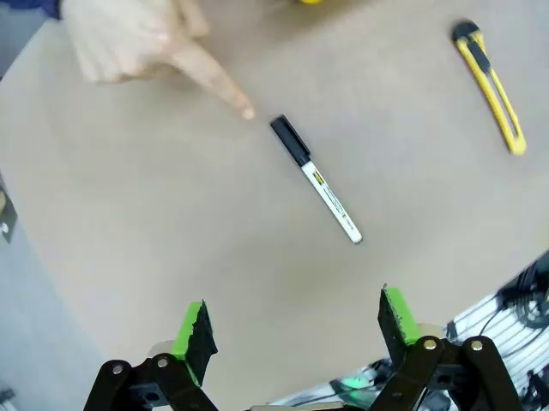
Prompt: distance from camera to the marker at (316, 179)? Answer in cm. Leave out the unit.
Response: 28

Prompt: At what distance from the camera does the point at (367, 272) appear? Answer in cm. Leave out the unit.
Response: 30

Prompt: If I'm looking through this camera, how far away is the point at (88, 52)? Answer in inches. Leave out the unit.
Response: 7

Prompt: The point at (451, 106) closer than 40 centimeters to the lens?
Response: Yes.

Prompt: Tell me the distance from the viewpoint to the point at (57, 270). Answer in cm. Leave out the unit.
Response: 35

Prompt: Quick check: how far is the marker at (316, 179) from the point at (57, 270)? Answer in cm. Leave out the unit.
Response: 36

